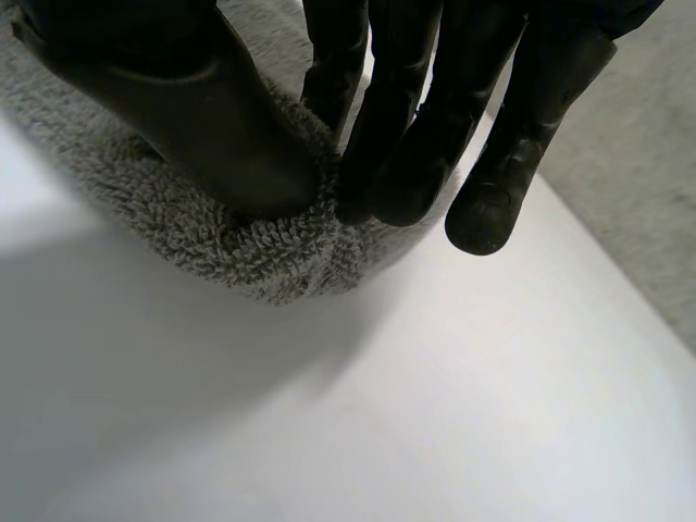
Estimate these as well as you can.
Tell me the distance between the camera and the spot at pixel (667, 350). Measure in metres. Leave out the unit. -> 0.480
I want to know how far the spot at pixel (622, 51) is from the camera. Measure in metres. Leave out the unit. -> 0.516
Which has the larger distance to the camera, the spot at pixel (676, 398) or the spot at pixel (560, 196)? -> spot at pixel (560, 196)
In this picture, how far from the camera is the spot at pixel (620, 170), in metres? Leave out the unit. -> 0.552
The spot at pixel (666, 323) is how far from the camera, in metres? Leave out the unit. -> 0.573
If you stretched a string from the spot at pixel (666, 323) straight to the spot at pixel (676, 398), how long would it be, in metres? Leave out the unit. -> 0.223
